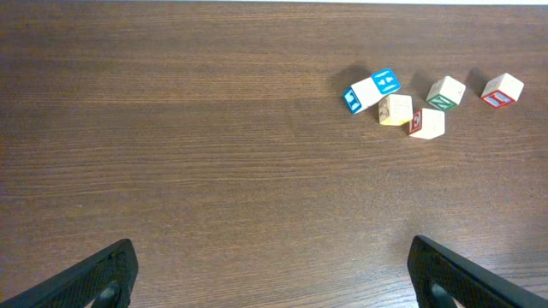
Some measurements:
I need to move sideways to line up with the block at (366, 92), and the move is 0.114 meters right.
